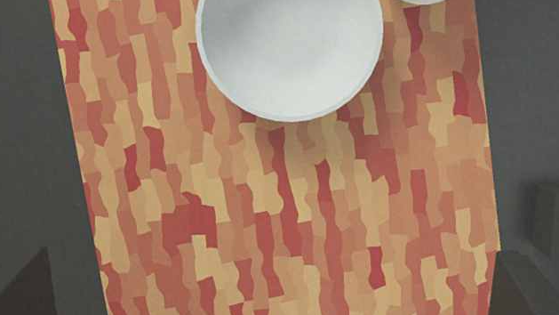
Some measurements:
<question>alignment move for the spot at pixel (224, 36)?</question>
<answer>Move 45mm to the left and 35mm up.</answer>
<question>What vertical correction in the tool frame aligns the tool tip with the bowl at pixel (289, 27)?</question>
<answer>Estimate: 40mm up.</answer>
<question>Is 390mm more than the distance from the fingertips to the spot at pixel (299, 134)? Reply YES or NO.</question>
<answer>YES.</answer>
